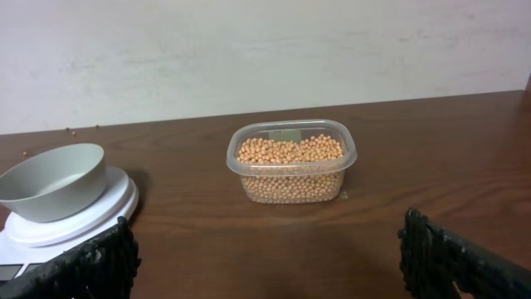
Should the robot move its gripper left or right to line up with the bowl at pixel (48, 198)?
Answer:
Left.
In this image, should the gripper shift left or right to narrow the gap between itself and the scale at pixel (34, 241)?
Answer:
Left.
